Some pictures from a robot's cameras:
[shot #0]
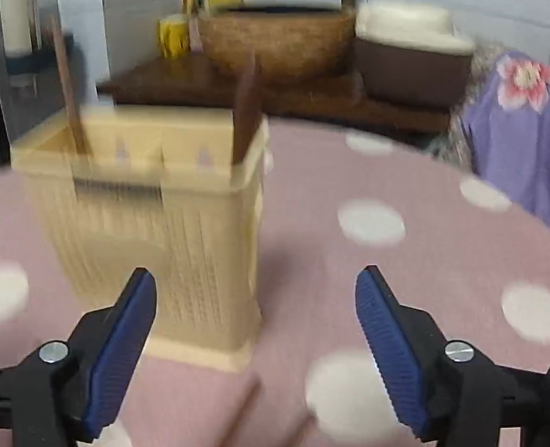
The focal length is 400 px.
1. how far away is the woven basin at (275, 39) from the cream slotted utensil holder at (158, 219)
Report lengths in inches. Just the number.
25.4
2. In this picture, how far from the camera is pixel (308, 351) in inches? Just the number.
11.2
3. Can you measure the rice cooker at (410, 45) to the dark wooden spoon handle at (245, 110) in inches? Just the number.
20.5
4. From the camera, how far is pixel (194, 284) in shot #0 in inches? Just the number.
8.7
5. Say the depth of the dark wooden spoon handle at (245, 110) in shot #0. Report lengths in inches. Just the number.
8.4
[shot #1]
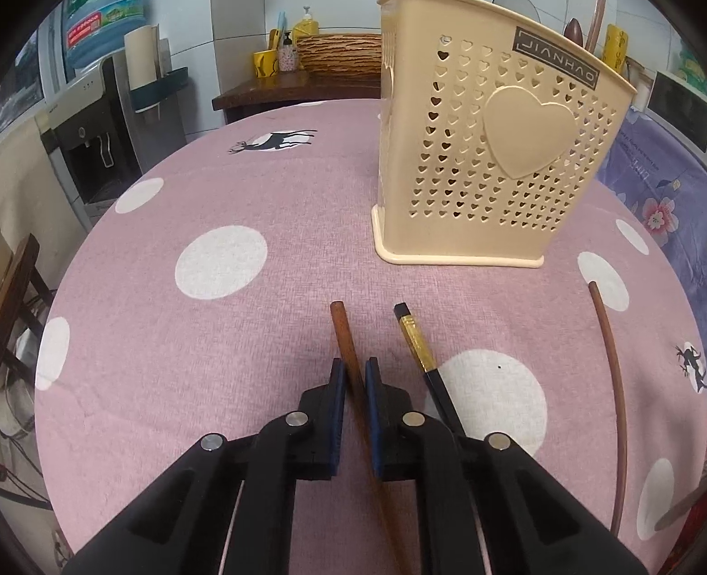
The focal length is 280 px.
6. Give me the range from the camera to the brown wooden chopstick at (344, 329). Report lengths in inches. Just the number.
5.6
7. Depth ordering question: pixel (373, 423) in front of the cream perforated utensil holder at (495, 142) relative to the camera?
Yes
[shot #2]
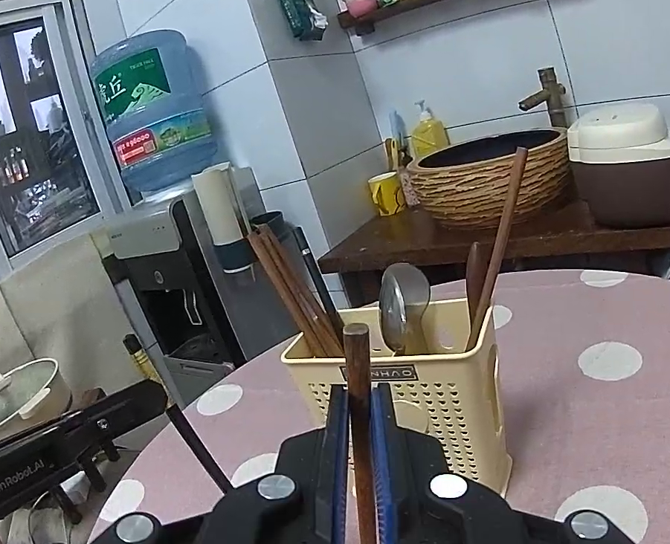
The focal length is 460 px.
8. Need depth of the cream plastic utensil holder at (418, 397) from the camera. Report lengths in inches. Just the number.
11.1
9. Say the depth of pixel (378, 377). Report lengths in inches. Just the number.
11.3
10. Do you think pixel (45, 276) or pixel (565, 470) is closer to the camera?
pixel (565, 470)
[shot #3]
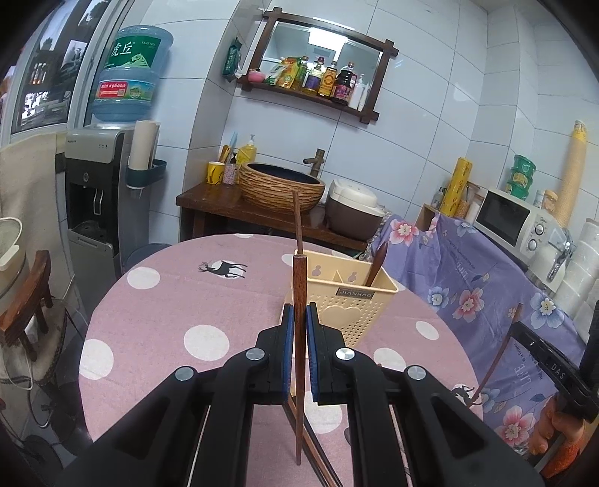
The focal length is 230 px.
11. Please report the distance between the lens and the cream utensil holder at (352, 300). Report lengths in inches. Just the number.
11.3
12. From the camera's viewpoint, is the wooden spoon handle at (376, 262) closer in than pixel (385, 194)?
Yes
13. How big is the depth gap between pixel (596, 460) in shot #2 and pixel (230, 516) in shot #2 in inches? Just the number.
9.5
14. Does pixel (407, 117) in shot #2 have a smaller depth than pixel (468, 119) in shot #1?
No
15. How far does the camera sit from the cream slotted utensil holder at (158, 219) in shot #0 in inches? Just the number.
7.7
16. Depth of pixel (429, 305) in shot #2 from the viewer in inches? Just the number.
13.0
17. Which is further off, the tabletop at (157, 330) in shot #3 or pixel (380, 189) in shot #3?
pixel (380, 189) in shot #3
